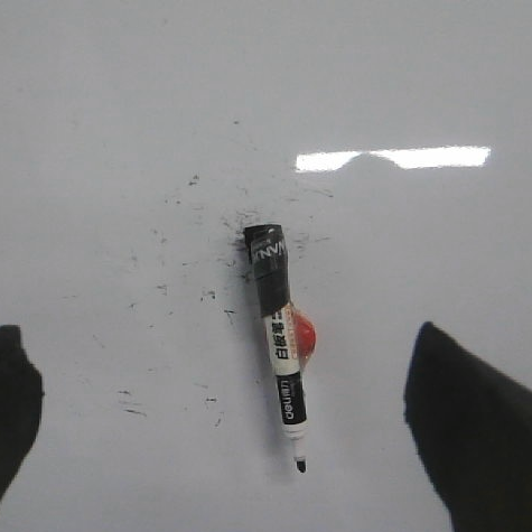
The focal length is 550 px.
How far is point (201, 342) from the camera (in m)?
0.326
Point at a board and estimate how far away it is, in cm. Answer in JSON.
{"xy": [72, 134], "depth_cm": 32.0}
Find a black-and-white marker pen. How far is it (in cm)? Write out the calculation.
Location: (280, 337)
Edges: (262, 225), (305, 470)
Apparent size = √((305 - 262)² + (470 - 225)²) = 249 px
Physical size ≈ 14.2 cm
Depth = focal length × physical size / apparent size = 550 × 14.2 / 249 = 31.4 cm
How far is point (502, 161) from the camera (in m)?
0.308
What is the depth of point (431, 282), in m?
0.315
